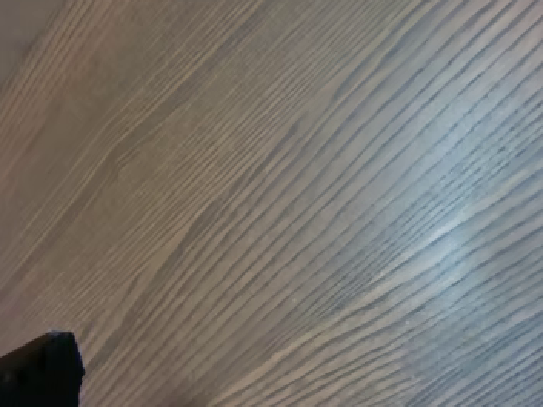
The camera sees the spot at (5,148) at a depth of 519 millimeters.
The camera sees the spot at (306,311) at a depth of 356 millimeters.
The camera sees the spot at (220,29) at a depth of 383 millimeters.
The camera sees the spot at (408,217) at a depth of 316 millimeters.
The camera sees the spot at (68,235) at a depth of 476 millimeters.
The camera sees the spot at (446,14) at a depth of 297 millimeters.
